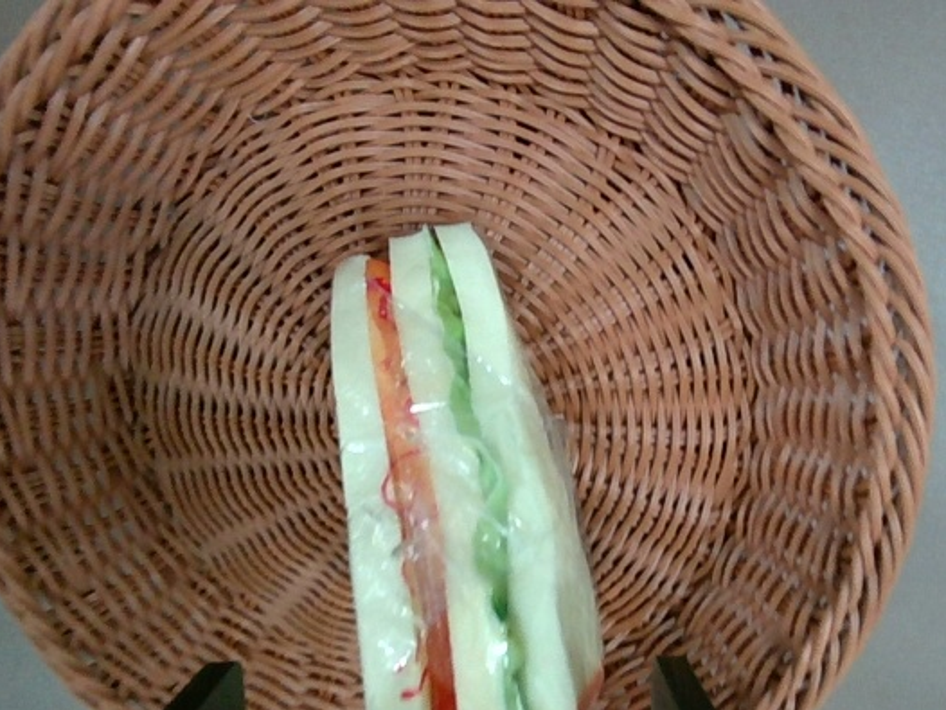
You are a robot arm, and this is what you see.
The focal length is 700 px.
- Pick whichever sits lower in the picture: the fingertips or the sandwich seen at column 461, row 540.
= the fingertips
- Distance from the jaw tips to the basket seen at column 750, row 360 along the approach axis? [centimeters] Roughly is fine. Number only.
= 8
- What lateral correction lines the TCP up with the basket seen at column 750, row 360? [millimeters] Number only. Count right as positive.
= +81
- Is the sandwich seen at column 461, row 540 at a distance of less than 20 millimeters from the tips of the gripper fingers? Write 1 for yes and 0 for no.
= 0
